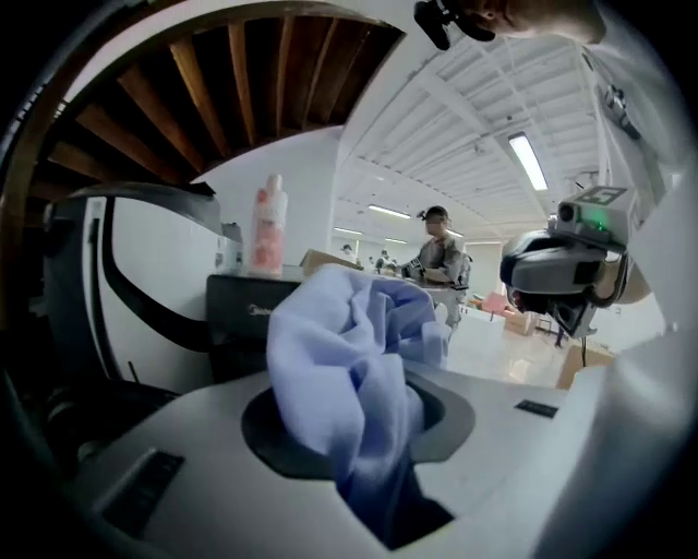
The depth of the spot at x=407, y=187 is 281 cm.
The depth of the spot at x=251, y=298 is 24 cm.
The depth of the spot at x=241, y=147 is 115 cm.
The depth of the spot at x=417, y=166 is 219 cm.
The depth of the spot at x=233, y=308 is 23 cm.
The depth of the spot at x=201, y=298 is 40 cm.
